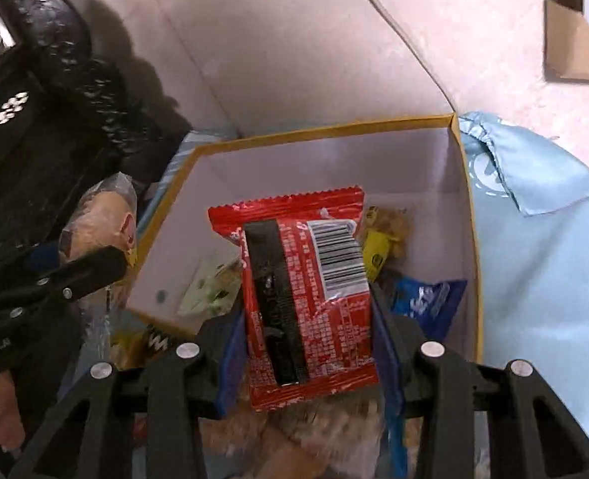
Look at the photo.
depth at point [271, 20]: 0.308 metres
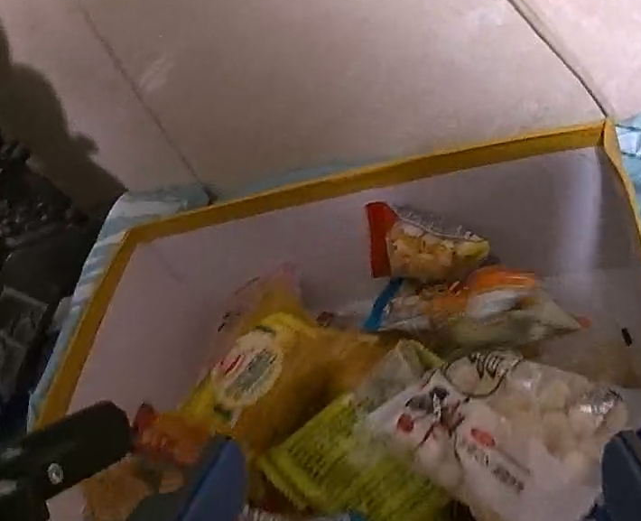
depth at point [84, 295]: 0.423 metres
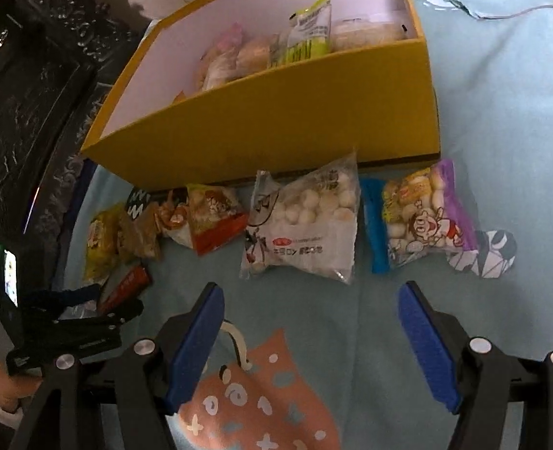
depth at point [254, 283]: 0.244 metres
